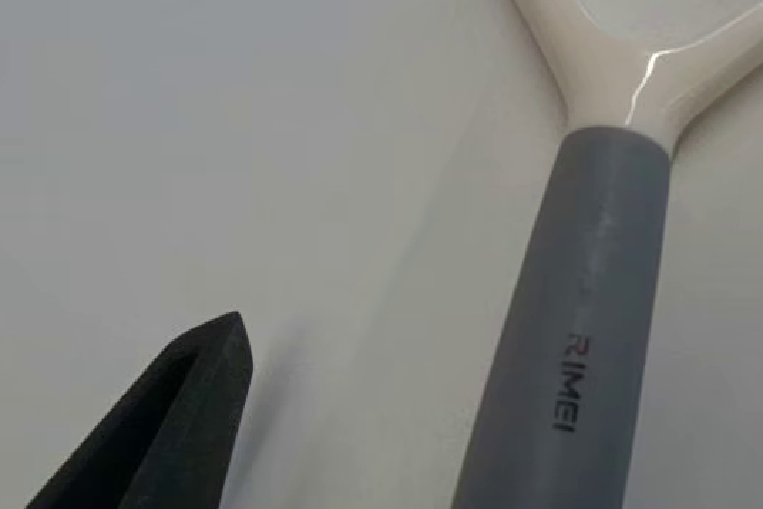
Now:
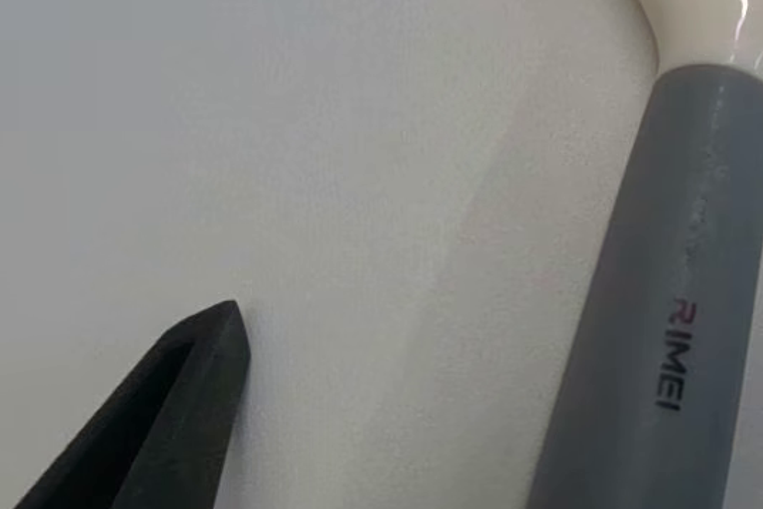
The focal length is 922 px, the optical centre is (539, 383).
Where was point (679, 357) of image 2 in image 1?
[574, 385]
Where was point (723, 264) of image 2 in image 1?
[617, 302]
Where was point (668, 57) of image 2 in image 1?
[574, 118]
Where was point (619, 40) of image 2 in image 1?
[535, 104]
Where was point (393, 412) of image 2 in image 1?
[335, 439]
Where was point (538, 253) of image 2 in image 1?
[463, 294]
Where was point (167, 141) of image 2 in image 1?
[134, 205]
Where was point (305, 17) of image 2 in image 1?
[255, 92]
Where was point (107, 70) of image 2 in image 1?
[81, 143]
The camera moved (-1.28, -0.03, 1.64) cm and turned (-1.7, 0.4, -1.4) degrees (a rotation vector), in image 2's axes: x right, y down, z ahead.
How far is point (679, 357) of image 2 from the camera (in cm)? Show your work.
In image 1: (574, 385)
Lens distortion: small
Corrected for the turn = (574, 385) rotated by (1.7, -0.4, 1.4) degrees = (568, 358)
Disparity in x = 568 − 679 = -111 px
Pixels from centre = 568 − 539 = 29 px
Depth = (focal length × move right − pixels from centre × move ahead) ÷ disparity = (922 × (-1.28) − 29 × 1.64) ÷ (-111) = (-1180.16 − 47.56) ÷ (-111) = -1227.72 ÷ (-111) = 11.1 cm
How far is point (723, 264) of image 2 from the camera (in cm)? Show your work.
In image 1: (617, 302)
Lens distortion: small
Corrected for the turn = (617, 302) rotated by (1.7, -0.4, 1.4) degrees = (613, 276)
Disparity in x = 613 − 723 = -110 px
Pixels from centre = 613 − 539 = 74 px
Depth = (focal length × move right − pixels from centre × move ahead) ÷ disparity = (922 × (-1.28) − 74 × 1.64) ÷ (-110) = (-1180.16 − 121.36) ÷ (-110) = -1301.52 ÷ (-110) = 11.8 cm
